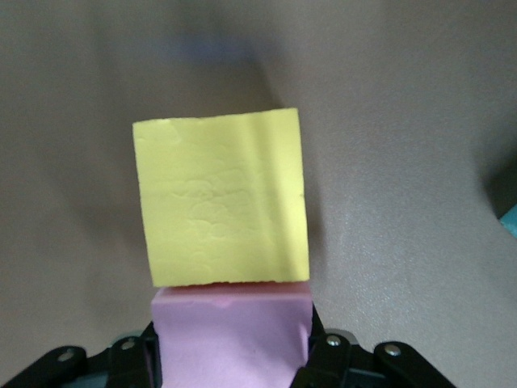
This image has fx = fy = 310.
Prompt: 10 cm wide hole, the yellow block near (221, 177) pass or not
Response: Yep

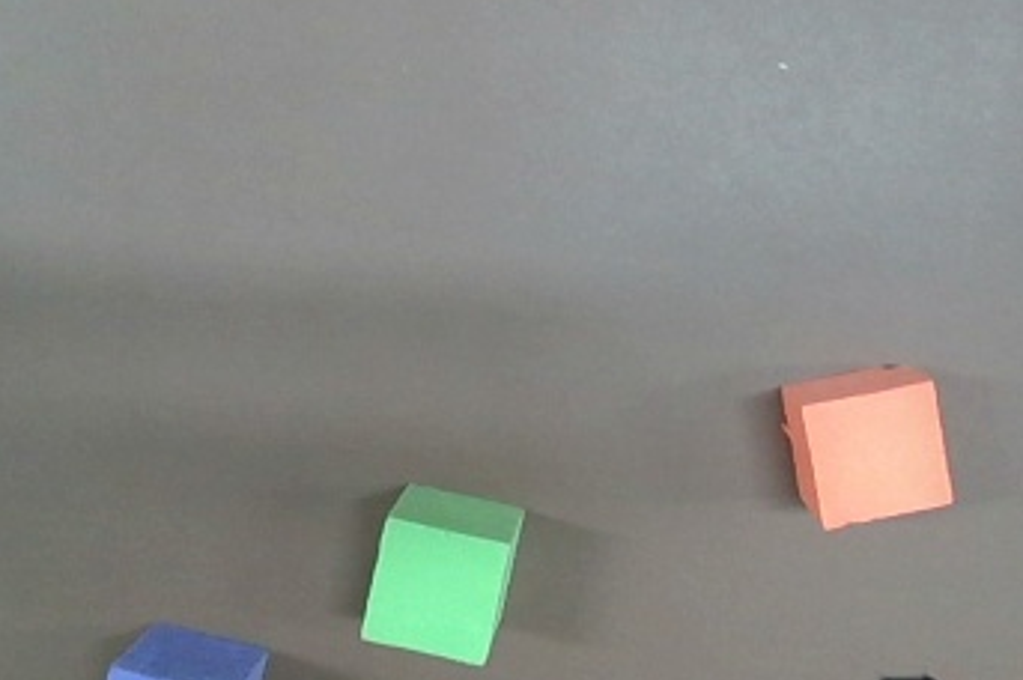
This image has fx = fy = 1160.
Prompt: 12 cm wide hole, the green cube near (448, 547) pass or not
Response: Yep

